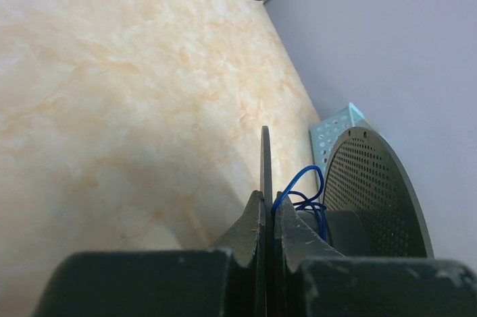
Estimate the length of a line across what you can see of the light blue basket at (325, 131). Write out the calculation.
Physical size ≈ 10.5 cm
Opposite edges: (313, 155), (352, 104)
Apparent size = √((352 - 313)² + (155 - 104)²) = 64 px
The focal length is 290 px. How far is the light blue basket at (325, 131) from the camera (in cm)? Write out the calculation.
Distance = focal length · physical size / apparent size = 290 · 10.5 / 64 = 47.6 cm
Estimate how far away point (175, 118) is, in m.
0.287
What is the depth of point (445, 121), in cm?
56.3
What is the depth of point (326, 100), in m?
0.640
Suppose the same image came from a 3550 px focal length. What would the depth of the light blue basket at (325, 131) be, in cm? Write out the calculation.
Distance = focal length · physical size / apparent size = 3550 · 10.5 / 64 = 582.4 cm
